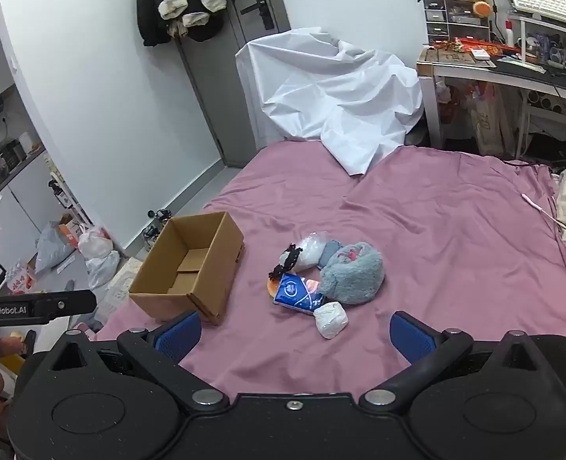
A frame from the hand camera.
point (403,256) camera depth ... 0.446 meters
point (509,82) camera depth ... 0.464 meters
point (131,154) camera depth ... 1.419 meters
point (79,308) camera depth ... 0.177 meters
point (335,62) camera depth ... 0.897 meters
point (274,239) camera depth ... 0.587 meters
